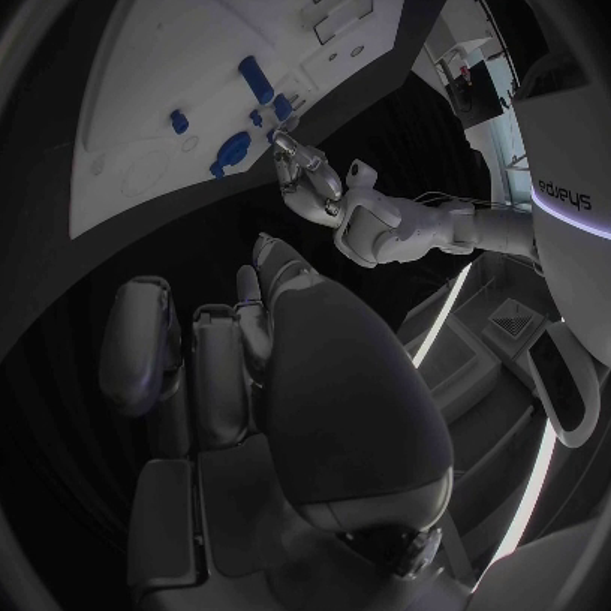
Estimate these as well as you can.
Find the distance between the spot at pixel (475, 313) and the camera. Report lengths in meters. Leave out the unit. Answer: 2.184
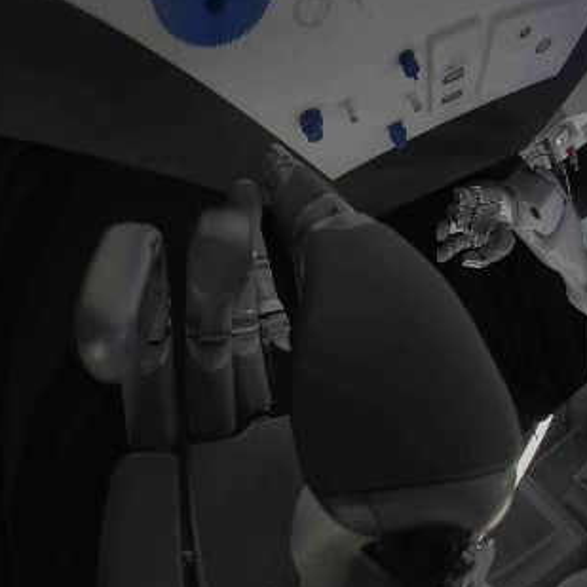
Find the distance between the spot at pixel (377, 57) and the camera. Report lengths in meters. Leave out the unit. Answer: 0.167
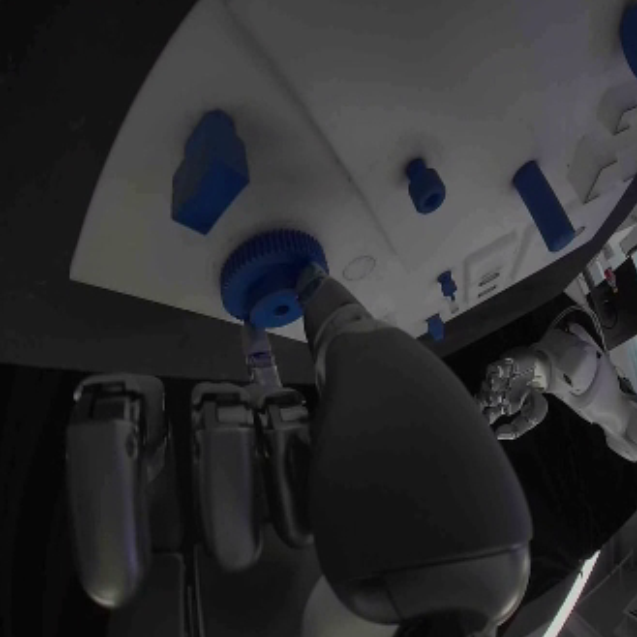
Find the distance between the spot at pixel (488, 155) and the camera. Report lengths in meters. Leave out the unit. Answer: 0.096
